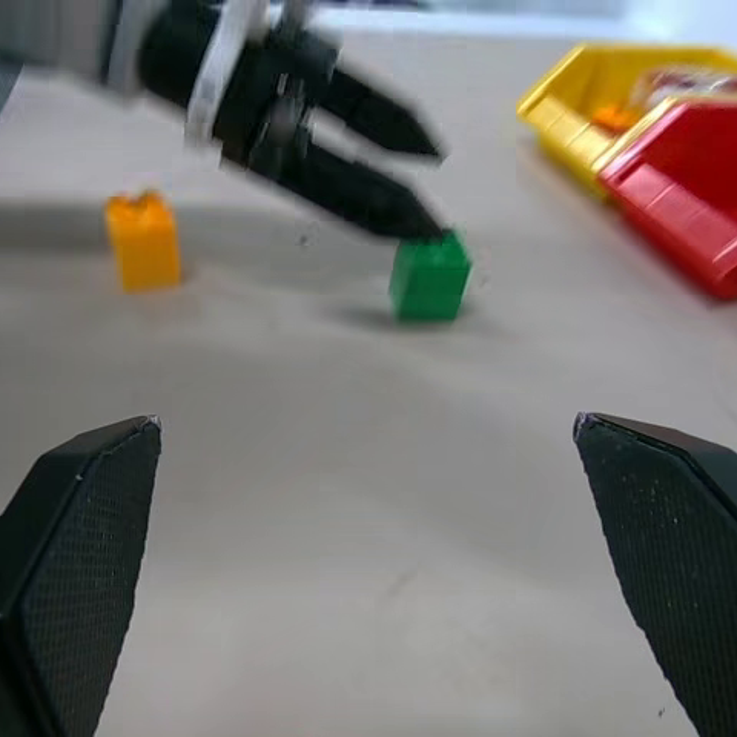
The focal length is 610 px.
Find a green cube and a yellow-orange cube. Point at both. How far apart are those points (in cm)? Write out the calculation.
Green cube: pixel (430, 275), depth ≈ 29.0 cm
Yellow-orange cube: pixel (140, 223), depth ≈ 28.6 cm
Gap across the image ≈ 14.0 cm
Depth gap = 29.0 - 28.6 = 0.4 cm
Straight-line distance = √(gap across the image² + depth gap²) = √(14.0² + 0.4²) = 14.0 cm
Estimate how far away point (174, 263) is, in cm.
30.4
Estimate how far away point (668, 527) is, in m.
0.076
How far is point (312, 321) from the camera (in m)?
0.295
